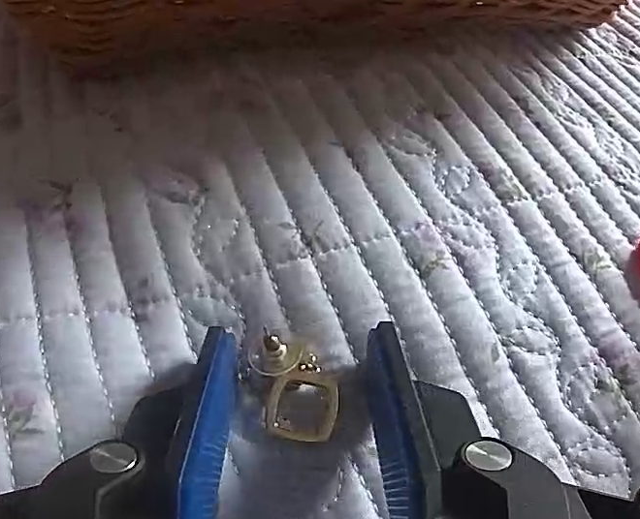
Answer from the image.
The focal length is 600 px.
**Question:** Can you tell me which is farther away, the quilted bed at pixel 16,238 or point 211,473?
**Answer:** The quilted bed at pixel 16,238.

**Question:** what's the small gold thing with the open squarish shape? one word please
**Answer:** earring

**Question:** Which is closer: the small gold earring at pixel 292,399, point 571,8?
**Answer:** The small gold earring at pixel 292,399.

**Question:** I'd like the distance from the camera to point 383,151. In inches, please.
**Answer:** 6.5 inches.

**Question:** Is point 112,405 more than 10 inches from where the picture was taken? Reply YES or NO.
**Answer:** NO.

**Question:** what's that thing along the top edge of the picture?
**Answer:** it looks like the bottom of a brown wicker basket.

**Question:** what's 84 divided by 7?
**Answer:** it's 12

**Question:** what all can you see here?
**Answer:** there's a gold earring, a floral quilt, a woven basket, a bit of something red at the right edge and the gripper's blue and black jaws.

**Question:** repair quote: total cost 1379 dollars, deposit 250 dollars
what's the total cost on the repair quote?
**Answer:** 1379 dollars

